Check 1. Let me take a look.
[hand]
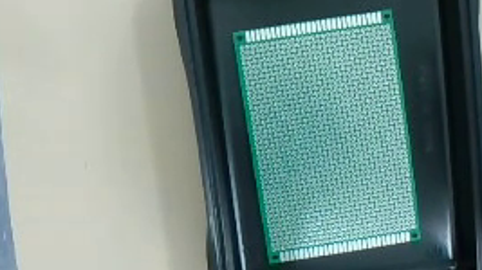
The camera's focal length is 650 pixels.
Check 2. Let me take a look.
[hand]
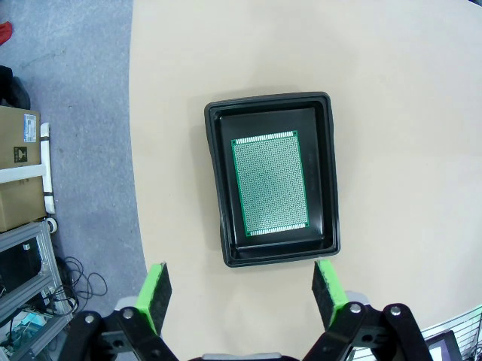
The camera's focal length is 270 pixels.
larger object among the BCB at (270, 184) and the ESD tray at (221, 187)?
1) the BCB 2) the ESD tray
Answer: 2
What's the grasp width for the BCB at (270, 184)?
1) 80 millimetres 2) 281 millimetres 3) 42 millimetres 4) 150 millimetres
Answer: 1
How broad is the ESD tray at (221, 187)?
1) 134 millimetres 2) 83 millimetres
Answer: 1
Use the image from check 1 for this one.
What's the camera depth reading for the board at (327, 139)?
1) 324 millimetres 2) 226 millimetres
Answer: 1
